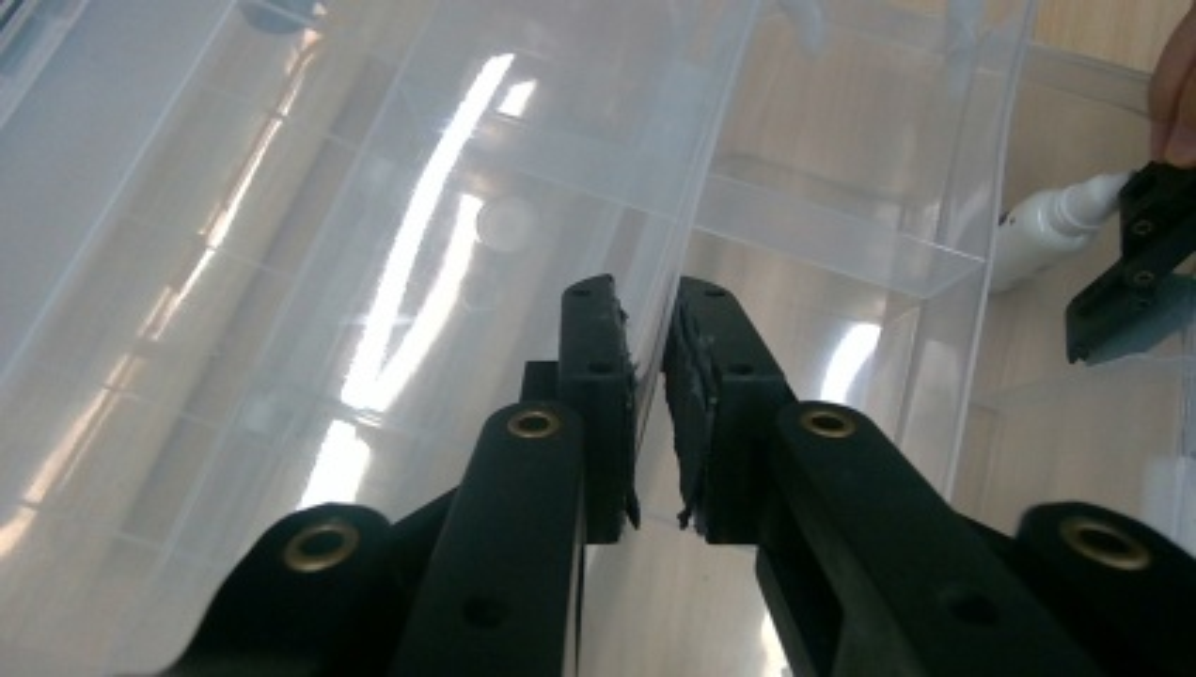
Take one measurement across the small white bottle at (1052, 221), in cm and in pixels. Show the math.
Real size ≈ 2.8 cm
Endpoints: (1037, 192), (1069, 252)
Size in pixels = sqrt((1069 - 1037)^2 + (252 - 192)^2) = 68 px
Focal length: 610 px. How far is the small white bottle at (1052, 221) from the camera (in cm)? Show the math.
Distance = focal length * real size / size in pixels = 610 * 2.8 / 68 = 25.1 cm
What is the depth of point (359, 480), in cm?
27.8
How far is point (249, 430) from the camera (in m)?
0.285
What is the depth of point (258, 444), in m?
0.283
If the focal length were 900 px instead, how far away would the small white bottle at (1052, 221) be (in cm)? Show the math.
Distance = focal length * real size / size in pixels = 900 * 2.8 / 68 = 37.1 cm
